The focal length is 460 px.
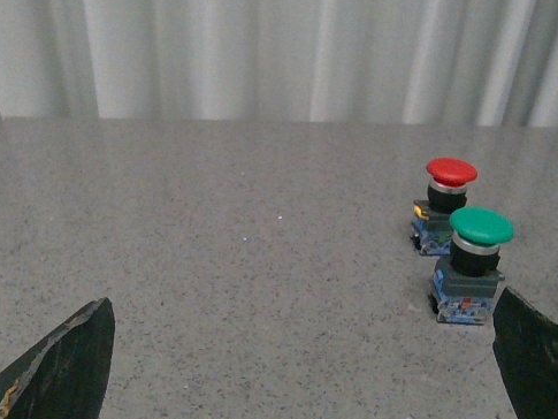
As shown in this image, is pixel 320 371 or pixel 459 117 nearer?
pixel 320 371

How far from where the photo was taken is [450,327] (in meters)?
0.317

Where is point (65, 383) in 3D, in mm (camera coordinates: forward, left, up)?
(75, 36, -29)

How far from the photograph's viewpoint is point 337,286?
352mm

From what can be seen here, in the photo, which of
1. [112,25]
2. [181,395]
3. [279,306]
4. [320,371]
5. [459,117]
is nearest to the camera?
[181,395]

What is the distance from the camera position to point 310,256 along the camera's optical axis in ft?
1.262

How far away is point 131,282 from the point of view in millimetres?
344

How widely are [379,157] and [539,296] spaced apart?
0.277 metres

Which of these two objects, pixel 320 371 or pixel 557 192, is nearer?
pixel 320 371

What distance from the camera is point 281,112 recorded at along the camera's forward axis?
0.701 metres

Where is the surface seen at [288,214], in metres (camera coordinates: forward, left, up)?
(0.444, -0.008, -0.005)

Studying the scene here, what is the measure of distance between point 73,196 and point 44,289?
15.4cm

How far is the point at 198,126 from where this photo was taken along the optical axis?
673mm

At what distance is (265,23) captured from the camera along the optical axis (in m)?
0.647

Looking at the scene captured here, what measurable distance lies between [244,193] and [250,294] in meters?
0.162

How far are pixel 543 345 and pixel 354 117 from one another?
2.119 ft

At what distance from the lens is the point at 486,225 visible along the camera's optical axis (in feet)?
0.955

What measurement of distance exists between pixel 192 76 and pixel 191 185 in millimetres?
248

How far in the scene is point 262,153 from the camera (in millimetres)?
582

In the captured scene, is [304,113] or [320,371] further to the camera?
[304,113]

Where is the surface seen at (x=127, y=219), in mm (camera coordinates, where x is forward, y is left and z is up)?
(427, 144, -9)

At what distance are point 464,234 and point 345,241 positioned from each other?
13.1 cm

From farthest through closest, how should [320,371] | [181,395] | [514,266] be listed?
[514,266] → [320,371] → [181,395]
